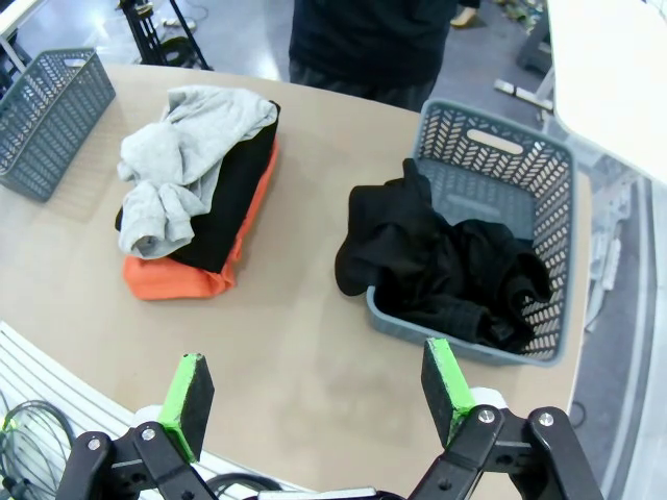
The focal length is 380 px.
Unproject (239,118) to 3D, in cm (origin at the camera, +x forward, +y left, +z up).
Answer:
(46.6, 12.3, 18.8)

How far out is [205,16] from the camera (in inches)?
79.92

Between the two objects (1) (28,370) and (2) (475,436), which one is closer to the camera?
(2) (475,436)

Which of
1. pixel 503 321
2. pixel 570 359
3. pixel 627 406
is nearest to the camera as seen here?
pixel 503 321

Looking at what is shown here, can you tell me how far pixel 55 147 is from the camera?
541 mm

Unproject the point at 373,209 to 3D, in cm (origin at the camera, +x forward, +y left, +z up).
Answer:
(40.6, -4.4, 5.5)

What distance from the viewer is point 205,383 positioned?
12.7 centimetres

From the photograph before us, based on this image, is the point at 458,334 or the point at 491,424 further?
the point at 458,334

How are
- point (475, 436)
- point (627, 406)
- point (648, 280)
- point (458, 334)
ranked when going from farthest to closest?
point (648, 280)
point (627, 406)
point (458, 334)
point (475, 436)

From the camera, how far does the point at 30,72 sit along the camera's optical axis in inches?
21.97

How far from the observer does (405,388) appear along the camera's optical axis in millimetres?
457

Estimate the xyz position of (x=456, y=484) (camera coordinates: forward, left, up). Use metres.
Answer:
(0.070, -0.027, -0.049)

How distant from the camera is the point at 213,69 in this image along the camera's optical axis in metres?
1.820

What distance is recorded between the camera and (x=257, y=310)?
494 millimetres

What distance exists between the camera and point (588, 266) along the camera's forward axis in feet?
1.662

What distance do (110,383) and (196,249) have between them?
24.7 cm

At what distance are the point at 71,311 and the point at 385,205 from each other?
0.498 meters

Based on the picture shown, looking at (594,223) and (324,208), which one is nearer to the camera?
(324,208)

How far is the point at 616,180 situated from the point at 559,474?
3.365 ft

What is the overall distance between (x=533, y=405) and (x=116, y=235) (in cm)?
67.0

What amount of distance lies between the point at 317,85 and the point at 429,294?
60.9 centimetres

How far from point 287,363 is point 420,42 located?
62.7 cm

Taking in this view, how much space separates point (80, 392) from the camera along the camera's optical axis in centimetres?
58.2
